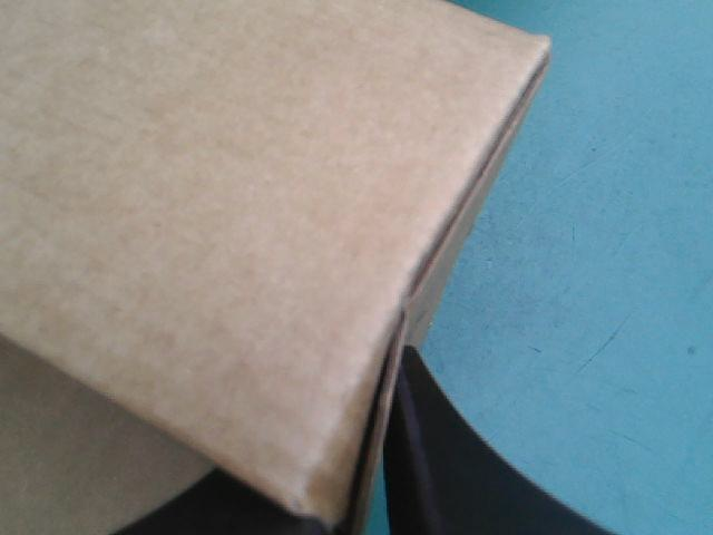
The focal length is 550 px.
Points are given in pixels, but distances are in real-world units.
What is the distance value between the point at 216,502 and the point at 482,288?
0.233m

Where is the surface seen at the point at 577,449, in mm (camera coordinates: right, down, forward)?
(102, 95, 254)

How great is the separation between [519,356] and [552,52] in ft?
0.620

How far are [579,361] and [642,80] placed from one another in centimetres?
17.7

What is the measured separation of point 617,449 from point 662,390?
3.7 centimetres

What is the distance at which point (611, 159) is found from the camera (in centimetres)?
31.0

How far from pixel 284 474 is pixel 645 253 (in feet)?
0.888

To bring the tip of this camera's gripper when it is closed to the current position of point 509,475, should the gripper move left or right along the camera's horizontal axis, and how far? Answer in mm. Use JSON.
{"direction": "right", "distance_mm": 19}

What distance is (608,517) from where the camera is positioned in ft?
0.797

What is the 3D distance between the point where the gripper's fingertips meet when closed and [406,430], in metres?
0.038

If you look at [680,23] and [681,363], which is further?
[680,23]

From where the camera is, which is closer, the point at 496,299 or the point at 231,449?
the point at 231,449

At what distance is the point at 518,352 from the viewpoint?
27.0 cm

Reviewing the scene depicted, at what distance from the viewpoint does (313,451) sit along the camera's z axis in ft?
0.256

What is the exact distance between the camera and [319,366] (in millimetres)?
95

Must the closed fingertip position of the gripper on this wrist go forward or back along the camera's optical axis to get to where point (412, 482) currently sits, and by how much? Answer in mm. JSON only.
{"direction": "back", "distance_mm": 49}

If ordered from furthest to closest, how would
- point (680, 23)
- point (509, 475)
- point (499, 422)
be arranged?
point (680, 23) > point (499, 422) > point (509, 475)

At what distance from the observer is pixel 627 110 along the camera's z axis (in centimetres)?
32.2

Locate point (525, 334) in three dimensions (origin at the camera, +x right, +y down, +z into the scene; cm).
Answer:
(8.4, 4.6, 27.4)

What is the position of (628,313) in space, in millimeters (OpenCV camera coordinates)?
(137, 36, 277)

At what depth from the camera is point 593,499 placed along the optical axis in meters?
0.246

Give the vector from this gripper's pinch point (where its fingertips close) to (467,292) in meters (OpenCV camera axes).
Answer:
(0.056, -0.006, 0.160)

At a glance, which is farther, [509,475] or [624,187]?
[624,187]

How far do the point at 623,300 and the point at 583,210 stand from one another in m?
0.052

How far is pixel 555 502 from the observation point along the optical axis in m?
0.067

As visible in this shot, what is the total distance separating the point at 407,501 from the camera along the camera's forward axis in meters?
0.078

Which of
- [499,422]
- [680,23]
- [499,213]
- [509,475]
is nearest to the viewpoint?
[509,475]
